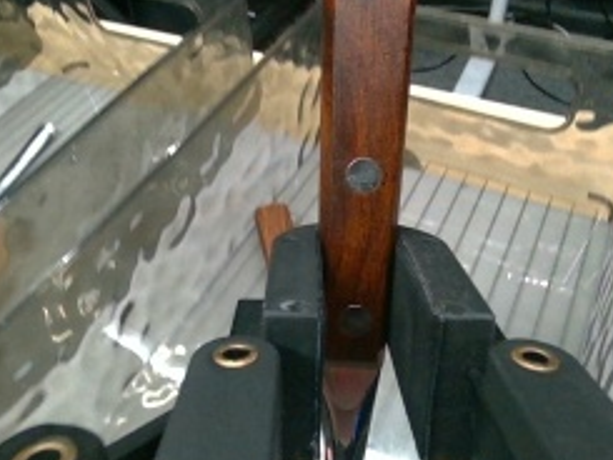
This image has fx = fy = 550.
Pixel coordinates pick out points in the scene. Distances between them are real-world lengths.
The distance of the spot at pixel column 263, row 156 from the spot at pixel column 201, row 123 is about 2.1 inches.
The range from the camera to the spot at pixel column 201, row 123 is 7.7 inches.
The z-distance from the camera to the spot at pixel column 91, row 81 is 13.7 inches.
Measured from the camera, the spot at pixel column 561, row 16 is 60.7 inches away.
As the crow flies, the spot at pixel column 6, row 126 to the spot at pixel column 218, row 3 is 6.0 inches.
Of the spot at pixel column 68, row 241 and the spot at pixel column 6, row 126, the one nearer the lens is the spot at pixel column 68, row 241.
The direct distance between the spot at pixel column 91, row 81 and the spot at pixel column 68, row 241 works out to 7.1 inches.
